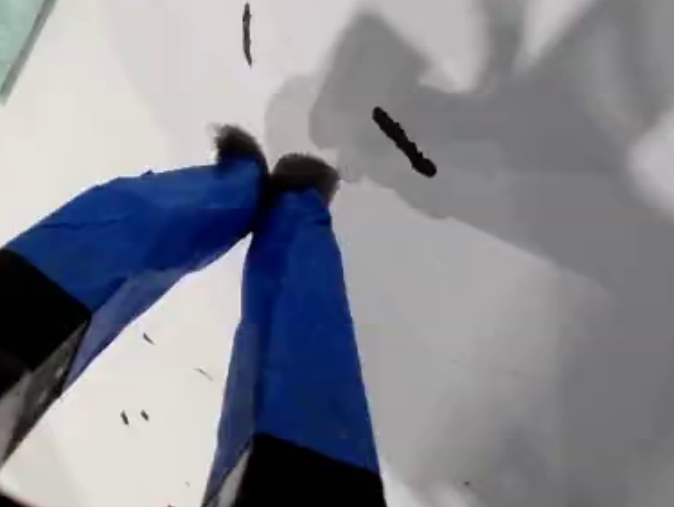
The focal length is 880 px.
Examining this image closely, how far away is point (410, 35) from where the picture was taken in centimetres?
15.4

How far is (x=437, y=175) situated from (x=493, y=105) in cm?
1.7

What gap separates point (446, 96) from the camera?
15.3 centimetres

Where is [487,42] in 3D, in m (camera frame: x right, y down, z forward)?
(0.024, -0.034, 0.146)

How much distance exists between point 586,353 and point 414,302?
33 mm

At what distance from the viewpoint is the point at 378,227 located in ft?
0.558

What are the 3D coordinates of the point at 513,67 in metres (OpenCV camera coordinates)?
(0.028, -0.030, 0.145)

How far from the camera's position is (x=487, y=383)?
0.545 ft

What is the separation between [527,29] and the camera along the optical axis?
141mm

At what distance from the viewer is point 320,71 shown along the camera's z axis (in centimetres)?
16.7

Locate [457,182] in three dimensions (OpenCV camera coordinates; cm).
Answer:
(2.1, -1.2, 15.7)

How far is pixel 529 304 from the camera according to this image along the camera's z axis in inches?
6.12

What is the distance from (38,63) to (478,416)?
0.142 m

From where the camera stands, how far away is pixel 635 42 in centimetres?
13.2

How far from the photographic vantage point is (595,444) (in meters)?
0.156

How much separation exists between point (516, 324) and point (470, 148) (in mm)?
32

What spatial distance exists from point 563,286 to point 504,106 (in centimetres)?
3.1
